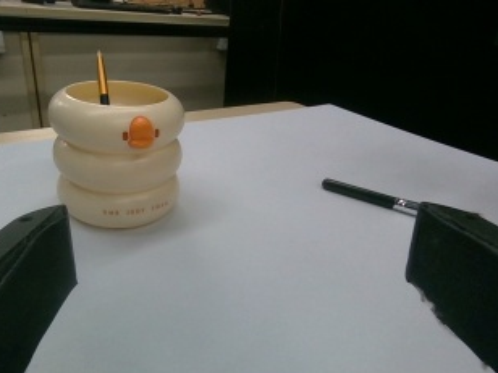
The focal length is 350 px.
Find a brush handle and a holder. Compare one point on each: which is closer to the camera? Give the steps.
Brush handle: at (367, 194), depth ≈ 36.2 cm
Holder: at (115, 152), depth ≈ 24.5 cm
Depths: 24.5 < 36.2
Answer: holder
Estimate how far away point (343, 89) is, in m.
1.230
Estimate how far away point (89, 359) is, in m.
0.183
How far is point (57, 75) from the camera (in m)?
1.409
